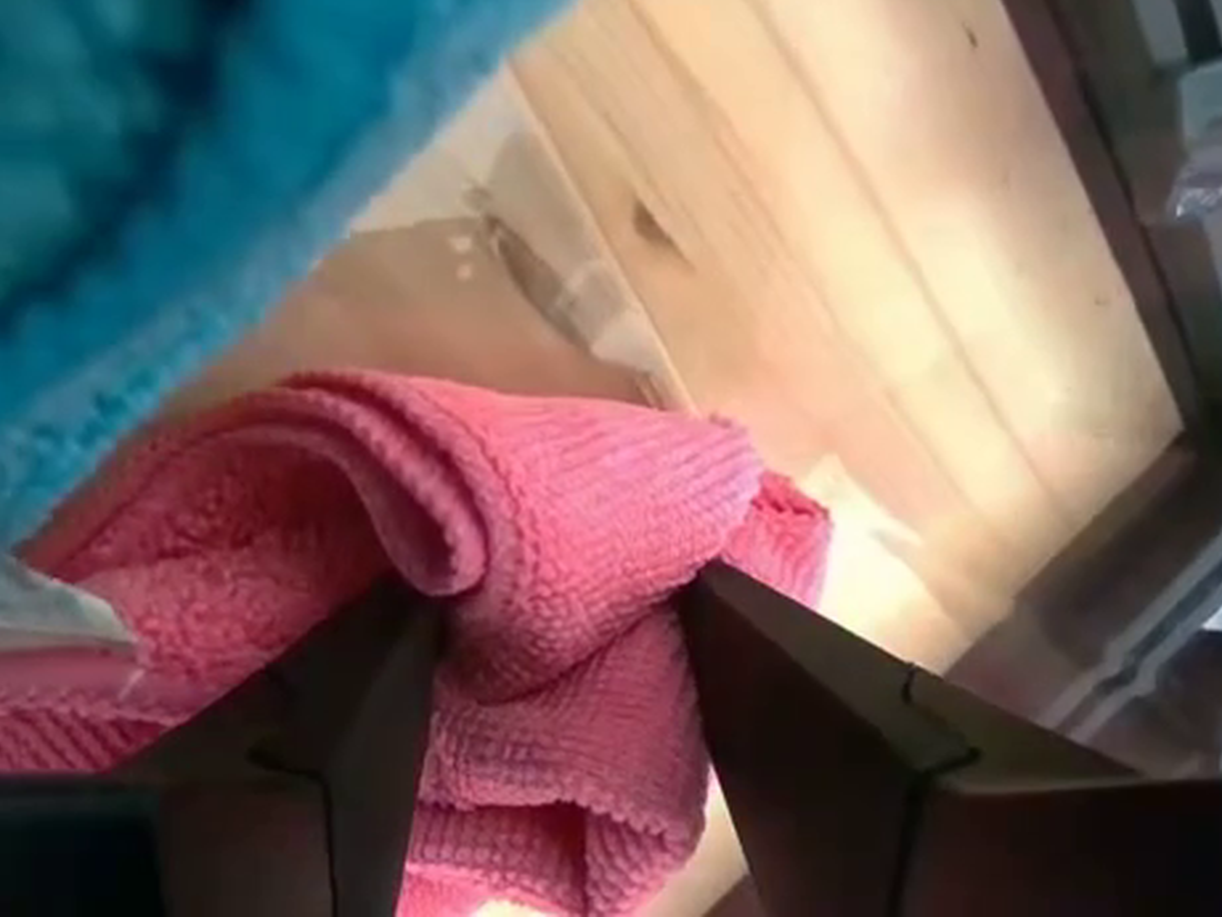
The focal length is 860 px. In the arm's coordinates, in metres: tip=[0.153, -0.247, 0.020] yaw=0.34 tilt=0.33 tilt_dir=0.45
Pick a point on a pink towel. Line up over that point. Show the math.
Pink towel: at (552, 531)
Where the gripper would land: (576, 592)
Gap right in the image ≈ -0.010 m
Gap up in the image ≈ 0.015 m
Image right, in the arm's axes = (cos(yaw), sin(yaw)) = (cos(0.34), sin(0.34)) = (0.943, 0.333)
Image up, in the arm's axes = (-sin(yaw), cos(yaw)) = (-0.333, 0.943)
Move = gap right × image right + gap up × image up = -0.010 × (0.943, 0.333) + 0.015 × (-0.333, 0.943) = (-0.014, 0.011) m
Goal = tip + move = (0.153, -0.247) + (-0.014, 0.011) = (0.139, -0.236) m
Distance to move = √((-0.014)² + 0.011²) = 0.018 m
Lined up already (within 0.02 m)? 0.018 < 0.02, so yes
